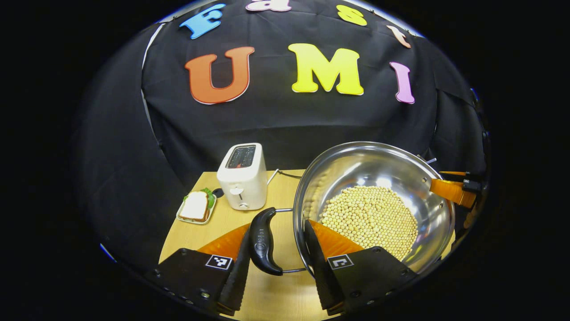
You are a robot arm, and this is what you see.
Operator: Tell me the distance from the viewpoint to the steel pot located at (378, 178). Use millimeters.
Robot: 226 mm.
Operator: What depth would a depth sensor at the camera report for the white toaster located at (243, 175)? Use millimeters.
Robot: The white toaster located at (243, 175) sits about 349 mm away.
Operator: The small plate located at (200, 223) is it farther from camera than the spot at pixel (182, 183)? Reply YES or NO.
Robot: NO.
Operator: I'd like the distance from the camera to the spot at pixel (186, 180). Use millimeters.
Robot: It's roughly 654 mm from the lens.
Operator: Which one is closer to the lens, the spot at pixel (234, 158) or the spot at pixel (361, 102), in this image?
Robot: The spot at pixel (234, 158).
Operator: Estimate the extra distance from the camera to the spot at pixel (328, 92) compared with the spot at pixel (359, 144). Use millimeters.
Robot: Depth difference is 314 mm.
